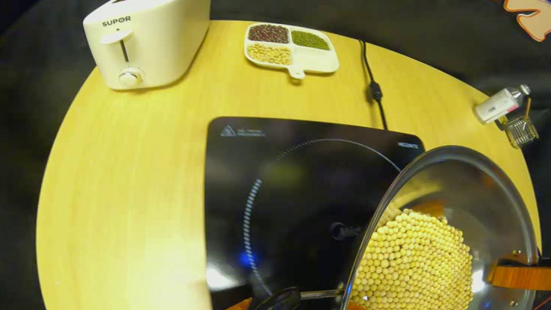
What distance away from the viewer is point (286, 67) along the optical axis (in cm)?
33.9

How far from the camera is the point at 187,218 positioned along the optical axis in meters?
0.214

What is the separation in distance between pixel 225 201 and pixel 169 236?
7.3 centimetres

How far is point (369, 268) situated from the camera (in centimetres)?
16.4

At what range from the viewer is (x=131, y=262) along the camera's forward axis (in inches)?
7.05

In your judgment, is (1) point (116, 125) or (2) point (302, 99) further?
(2) point (302, 99)

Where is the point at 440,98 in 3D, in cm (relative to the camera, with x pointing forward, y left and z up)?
(44.4, -36.9, 16.9)

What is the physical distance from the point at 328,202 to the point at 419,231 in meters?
0.098

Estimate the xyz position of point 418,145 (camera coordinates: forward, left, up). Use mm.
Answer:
(276, -186, 23)

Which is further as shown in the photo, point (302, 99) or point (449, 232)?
point (302, 99)

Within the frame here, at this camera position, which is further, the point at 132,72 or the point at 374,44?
the point at 374,44

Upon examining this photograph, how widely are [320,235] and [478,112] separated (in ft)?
1.944

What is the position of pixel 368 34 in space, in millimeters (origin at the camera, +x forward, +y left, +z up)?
(465, -201, 332)

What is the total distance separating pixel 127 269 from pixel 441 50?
2.569 ft

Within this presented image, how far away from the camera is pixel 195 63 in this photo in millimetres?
327

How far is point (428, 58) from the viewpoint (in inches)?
19.83

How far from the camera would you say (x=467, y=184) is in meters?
0.176

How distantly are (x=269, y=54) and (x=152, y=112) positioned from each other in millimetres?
200

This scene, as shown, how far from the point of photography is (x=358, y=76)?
389mm

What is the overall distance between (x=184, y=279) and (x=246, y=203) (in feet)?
0.336

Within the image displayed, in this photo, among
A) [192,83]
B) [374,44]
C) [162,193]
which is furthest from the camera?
[374,44]

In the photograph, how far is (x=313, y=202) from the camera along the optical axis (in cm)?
20.8

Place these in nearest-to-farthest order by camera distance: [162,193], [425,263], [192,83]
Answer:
[425,263] → [162,193] → [192,83]
